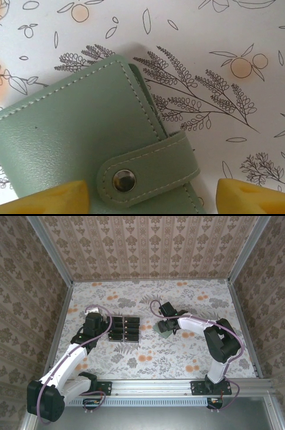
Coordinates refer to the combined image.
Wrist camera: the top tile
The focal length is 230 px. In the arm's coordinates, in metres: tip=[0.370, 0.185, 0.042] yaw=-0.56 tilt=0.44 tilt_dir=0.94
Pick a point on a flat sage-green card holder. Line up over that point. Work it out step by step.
Flat sage-green card holder: at (61, 132)
Going straight down, the gripper lands at: (152, 186)
Offset right in the image ≈ -0.040 m
Offset up in the image ≈ 0.024 m
Image right, in the arm's axes = (cos(yaw), sin(yaw)) = (cos(-0.56), sin(-0.56)) = (0.847, -0.531)
Image up, in the arm's axes = (-sin(yaw), cos(yaw)) = (0.531, 0.847)
Move = offset right × image right + offset up × image up = -0.040 × (0.847, -0.531) + 0.024 × (0.531, 0.847) = (-0.021, 0.042) m
New position = tip + move = (0.370, 0.185) + (-0.021, 0.042) = (0.349, 0.227) m
Length of the move = √((-0.021)² + 0.042²) = 0.047 m
Already lined up (within 0.02 m)? 0.047 ≥ 0.02, so no
